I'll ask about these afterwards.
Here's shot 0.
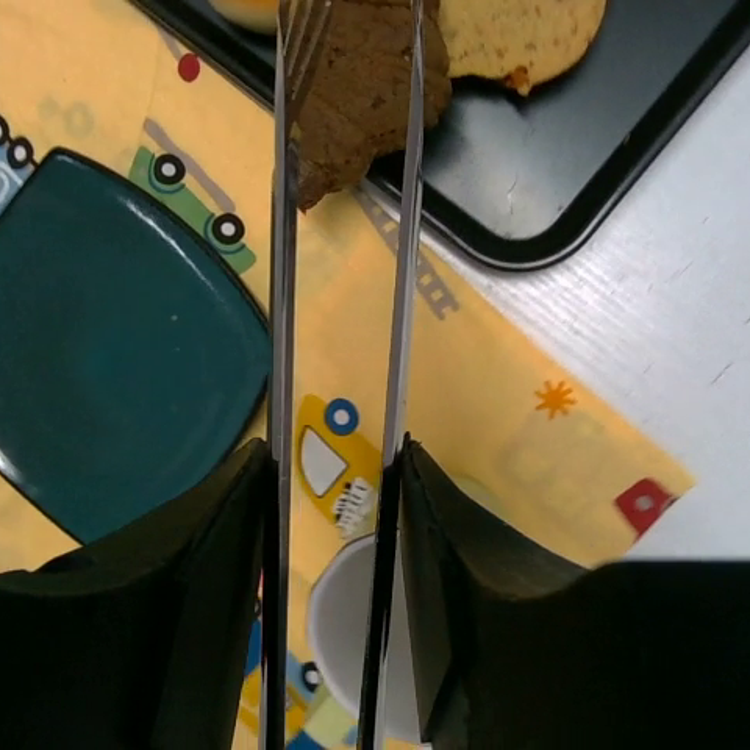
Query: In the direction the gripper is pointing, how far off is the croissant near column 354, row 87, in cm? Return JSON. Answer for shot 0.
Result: {"answer_cm": 16.5}
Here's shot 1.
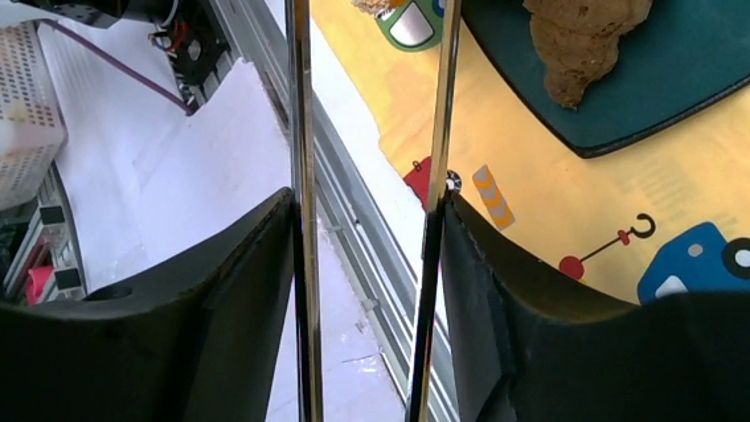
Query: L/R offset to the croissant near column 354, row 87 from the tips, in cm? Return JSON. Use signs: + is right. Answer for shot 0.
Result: {"right_cm": 0.2}
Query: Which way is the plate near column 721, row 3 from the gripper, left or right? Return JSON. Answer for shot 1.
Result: {"answer": "right"}
